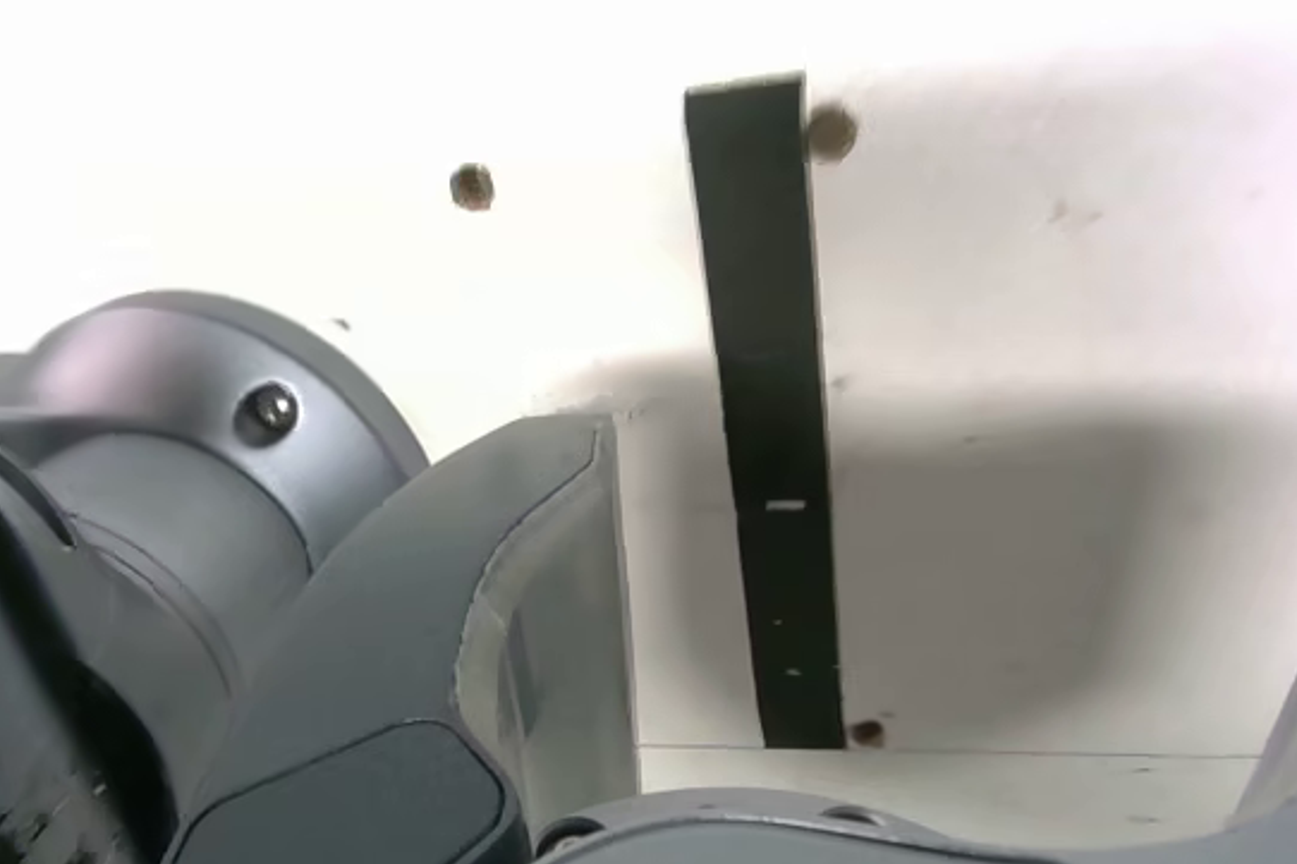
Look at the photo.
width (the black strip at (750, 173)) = 19 mm
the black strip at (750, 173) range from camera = 161 mm
